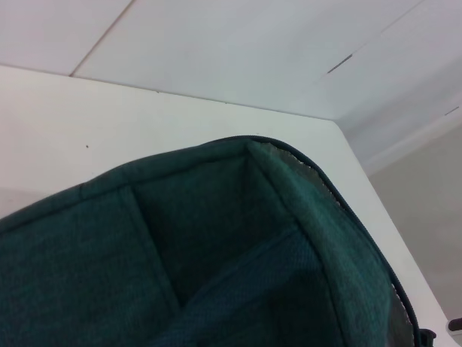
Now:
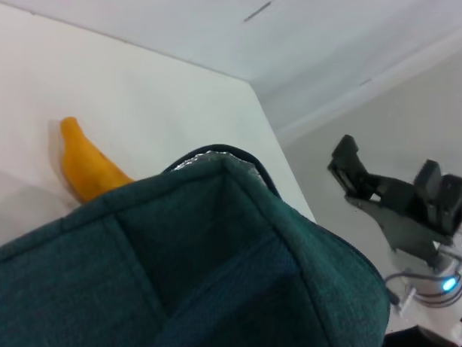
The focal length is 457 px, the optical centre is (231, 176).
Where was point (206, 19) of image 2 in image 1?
[294, 75]
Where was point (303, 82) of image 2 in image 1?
[388, 115]
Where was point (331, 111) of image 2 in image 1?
[420, 138]
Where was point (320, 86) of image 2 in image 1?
[406, 116]
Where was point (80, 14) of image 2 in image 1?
[191, 86]
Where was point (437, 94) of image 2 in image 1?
out of view
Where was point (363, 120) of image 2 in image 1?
[455, 144]
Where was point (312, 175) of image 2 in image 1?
[404, 203]
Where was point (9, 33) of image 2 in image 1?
[142, 109]
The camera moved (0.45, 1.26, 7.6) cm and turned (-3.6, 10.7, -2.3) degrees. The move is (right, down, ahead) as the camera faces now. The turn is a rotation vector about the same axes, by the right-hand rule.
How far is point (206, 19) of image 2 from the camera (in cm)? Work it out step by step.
Match in image 1: (294, 75)
Lens distortion: small
Corrected for the turn = (294, 75) rotated by (3.6, -10.7, 2.3) degrees = (213, 46)
Parallax in y = 46 - 19 = 27 px
Pixels from centre = 46 - 176 = -130 px
Depth = (focal length * move down - pixels from centre * move ahead) / parallax = (457 * 1.26 - (-130) * 7.6) / 27 = (575.82 - (-988)) / 27 = 1563.82 / 27 = 57.9 cm
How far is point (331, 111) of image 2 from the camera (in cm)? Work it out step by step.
Match in image 1: (420, 138)
Lens distortion: small
Corrected for the turn = (420, 138) rotated by (3.6, -10.7, 2.3) degrees = (329, 117)
Parallax in y = 117 - 111 = 6 px, too small to triangulate
Depth by eye ≈ 152.8 cm
